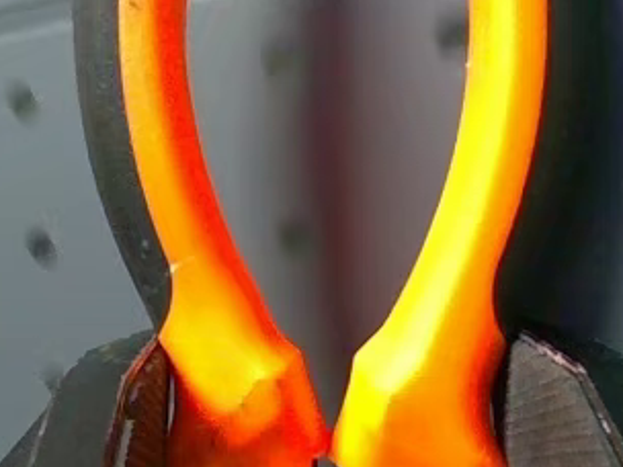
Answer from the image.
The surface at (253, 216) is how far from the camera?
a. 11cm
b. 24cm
a
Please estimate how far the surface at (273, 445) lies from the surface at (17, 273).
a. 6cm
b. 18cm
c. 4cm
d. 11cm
a
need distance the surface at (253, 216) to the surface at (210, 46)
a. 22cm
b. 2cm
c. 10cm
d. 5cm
b
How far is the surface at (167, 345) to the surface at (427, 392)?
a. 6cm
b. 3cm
b
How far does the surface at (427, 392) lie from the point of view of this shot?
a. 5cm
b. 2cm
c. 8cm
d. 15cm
c
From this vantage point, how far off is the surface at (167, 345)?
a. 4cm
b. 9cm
b
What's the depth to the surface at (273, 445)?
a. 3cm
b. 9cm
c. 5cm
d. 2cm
b
